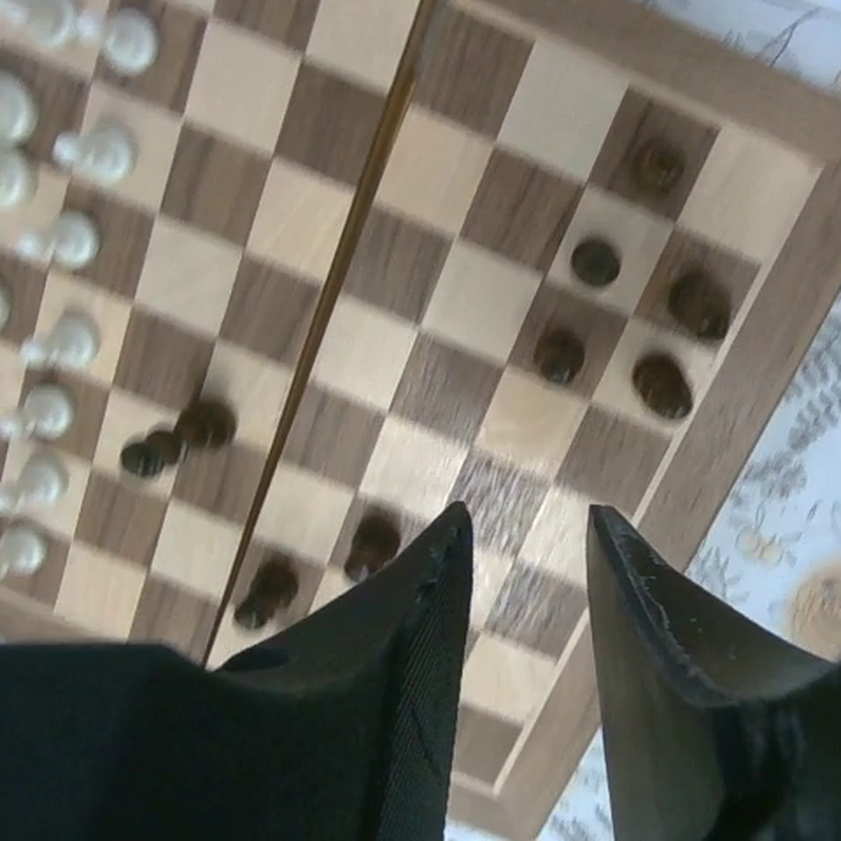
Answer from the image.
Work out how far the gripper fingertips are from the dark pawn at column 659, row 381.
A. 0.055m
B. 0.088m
B
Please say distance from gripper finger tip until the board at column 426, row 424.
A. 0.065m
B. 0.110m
B
